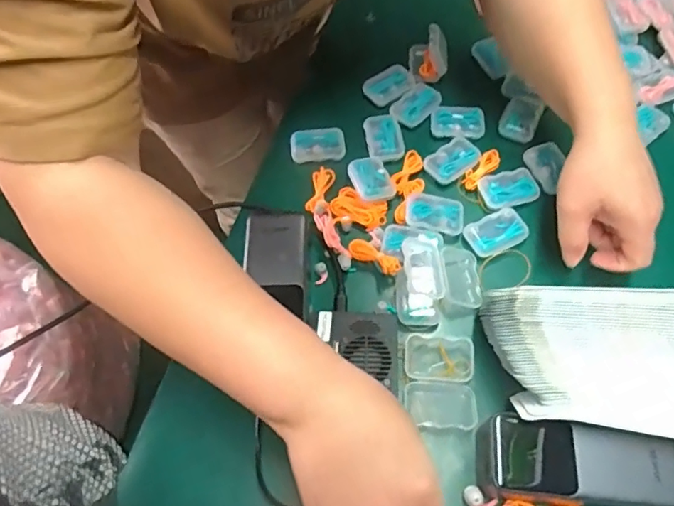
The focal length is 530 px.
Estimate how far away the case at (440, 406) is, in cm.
41.9
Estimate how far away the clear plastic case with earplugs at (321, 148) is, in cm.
55.3
